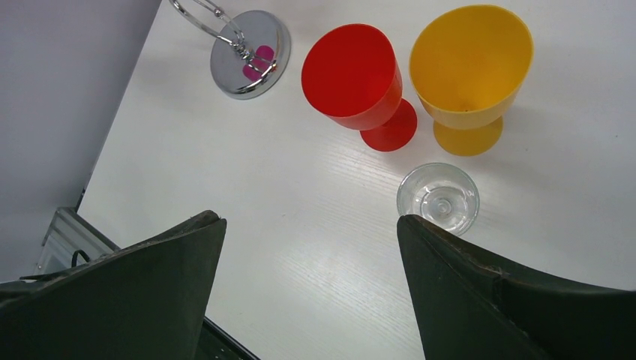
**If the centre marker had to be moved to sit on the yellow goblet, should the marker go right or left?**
Right.

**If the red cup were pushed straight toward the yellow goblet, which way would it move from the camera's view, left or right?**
Right.

